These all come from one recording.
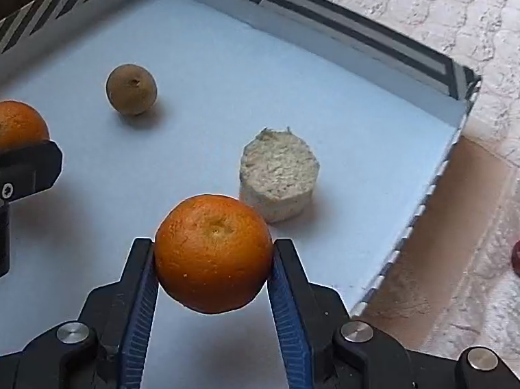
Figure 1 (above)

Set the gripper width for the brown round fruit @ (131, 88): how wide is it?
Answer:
That'd be about 2.4 cm.
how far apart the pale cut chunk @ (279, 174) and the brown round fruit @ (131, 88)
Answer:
About 7.9 cm apart.
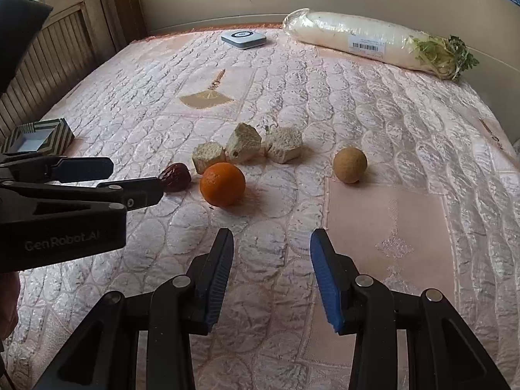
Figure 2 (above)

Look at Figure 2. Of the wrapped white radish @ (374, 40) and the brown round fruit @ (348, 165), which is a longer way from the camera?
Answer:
The more distant is the wrapped white radish.
